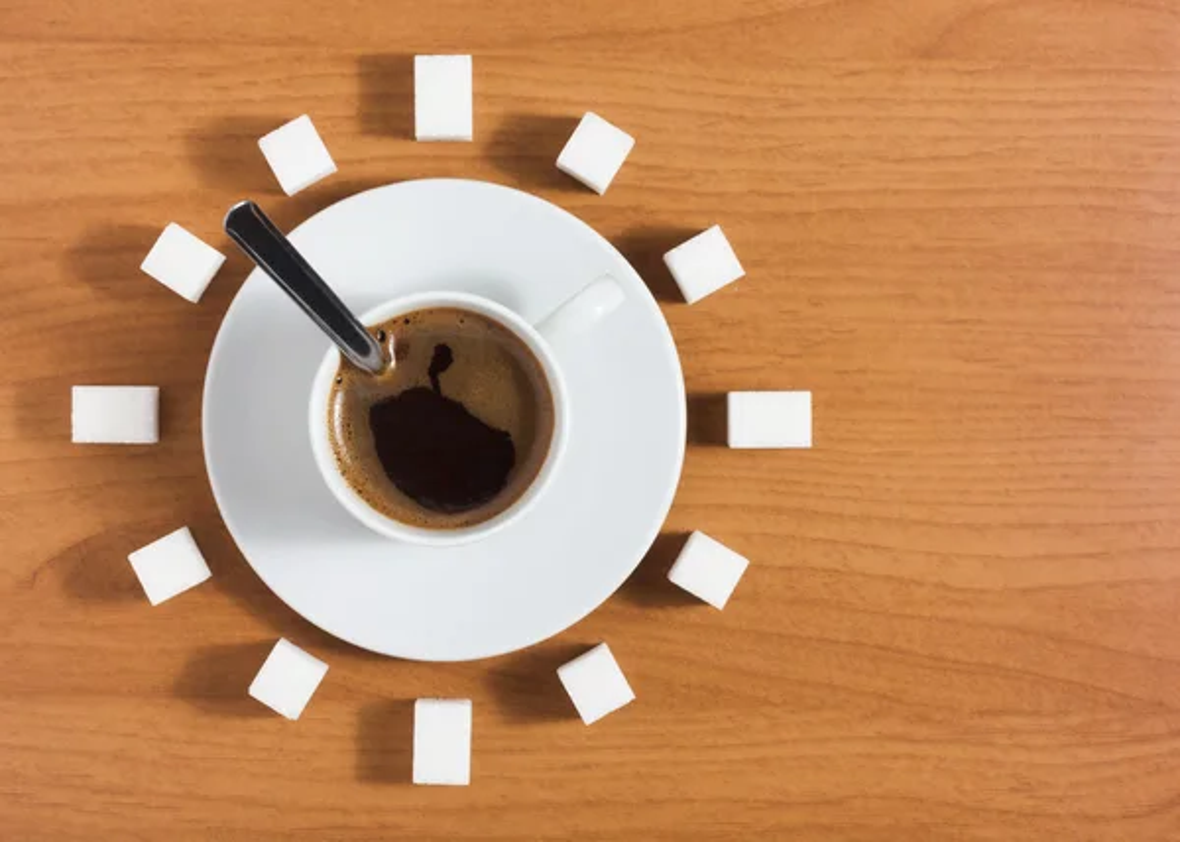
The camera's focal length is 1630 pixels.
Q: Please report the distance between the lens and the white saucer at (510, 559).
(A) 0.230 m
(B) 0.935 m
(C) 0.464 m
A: (C)
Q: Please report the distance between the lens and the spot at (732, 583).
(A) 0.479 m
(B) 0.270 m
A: (A)
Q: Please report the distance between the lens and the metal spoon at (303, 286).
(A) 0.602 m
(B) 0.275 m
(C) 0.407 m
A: (C)
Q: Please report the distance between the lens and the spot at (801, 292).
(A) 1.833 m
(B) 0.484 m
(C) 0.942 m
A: (B)
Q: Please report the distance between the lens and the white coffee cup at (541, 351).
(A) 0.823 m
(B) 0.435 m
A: (B)
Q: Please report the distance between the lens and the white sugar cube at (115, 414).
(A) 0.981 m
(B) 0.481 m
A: (B)
